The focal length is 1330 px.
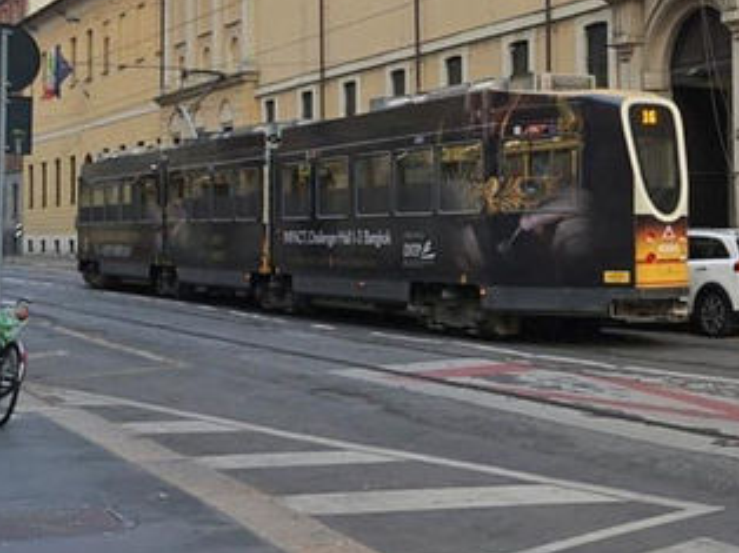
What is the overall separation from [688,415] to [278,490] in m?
4.10

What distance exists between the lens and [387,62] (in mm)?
39750

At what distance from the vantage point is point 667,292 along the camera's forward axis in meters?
17.8

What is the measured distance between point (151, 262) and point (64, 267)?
981 inches

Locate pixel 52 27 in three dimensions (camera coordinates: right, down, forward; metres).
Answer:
(-17.68, -14.02, 75.63)

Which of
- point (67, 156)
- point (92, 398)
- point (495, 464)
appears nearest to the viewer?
point (495, 464)

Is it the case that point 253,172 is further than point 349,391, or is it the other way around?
point 253,172

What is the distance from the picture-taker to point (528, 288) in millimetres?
18290

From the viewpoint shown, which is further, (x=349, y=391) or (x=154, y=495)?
(x=349, y=391)

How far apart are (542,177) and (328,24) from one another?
86.9 ft

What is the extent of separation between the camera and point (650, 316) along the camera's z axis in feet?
58.5

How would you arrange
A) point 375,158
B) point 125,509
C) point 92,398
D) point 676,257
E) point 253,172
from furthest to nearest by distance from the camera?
point 253,172, point 375,158, point 676,257, point 92,398, point 125,509

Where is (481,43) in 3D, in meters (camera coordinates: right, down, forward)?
(2.93, -6.15, 34.69)

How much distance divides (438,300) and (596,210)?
11.9 feet

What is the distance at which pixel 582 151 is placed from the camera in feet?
58.2

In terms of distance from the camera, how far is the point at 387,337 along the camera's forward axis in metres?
19.9

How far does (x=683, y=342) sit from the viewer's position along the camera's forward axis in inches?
737

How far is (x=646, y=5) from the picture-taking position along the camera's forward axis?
28.3 metres

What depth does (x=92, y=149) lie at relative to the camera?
2704 inches

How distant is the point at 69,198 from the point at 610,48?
47174mm

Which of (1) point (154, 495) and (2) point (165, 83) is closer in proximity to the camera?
(1) point (154, 495)

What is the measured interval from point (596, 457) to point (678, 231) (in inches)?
363

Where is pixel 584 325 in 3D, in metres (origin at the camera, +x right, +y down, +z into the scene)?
(3.33, 0.77, 20.50)
